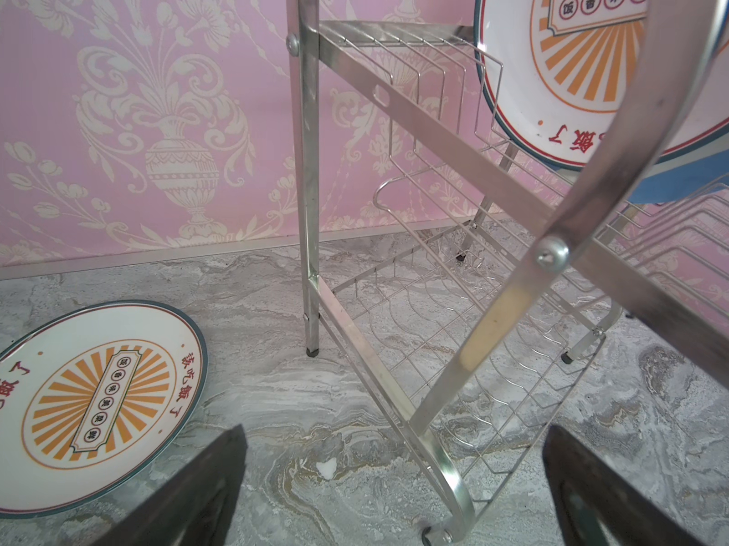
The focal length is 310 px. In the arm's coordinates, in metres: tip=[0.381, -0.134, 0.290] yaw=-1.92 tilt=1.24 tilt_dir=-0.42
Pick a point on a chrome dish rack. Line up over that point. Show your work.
Chrome dish rack: at (432, 331)
Going straight down, the gripper lands at: (333, 535)
Offset right in the picture ≈ 0.116 m
Offset up in the picture ≈ 0.227 m
Picture right, in the arm's axes = (cos(yaw), sin(yaw)) = (cos(-1.92), sin(-1.92)) = (-0.342, -0.940)
Picture up, in the arm's axes = (-sin(yaw), cos(yaw)) = (0.940, -0.342)
Move = offset right × picture right + offset up × picture up = 0.116 × (-0.342, -0.940) + 0.227 × (0.940, -0.342) = (0.174, -0.187) m
Goal = tip + move = (0.381, -0.134) + (0.174, -0.187) = (0.555, -0.321) m
Distance to move = √(0.174² + (-0.187)²) = 0.255 m
Lined up before the move (within 0.02 m)? 0.255 ≥ 0.02, so no
